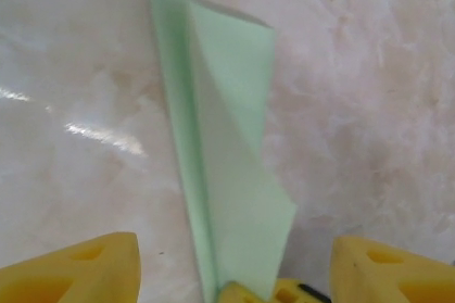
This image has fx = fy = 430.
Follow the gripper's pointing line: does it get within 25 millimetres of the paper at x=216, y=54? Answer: Yes
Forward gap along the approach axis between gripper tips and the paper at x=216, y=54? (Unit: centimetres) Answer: I'd say 13.3 centimetres.
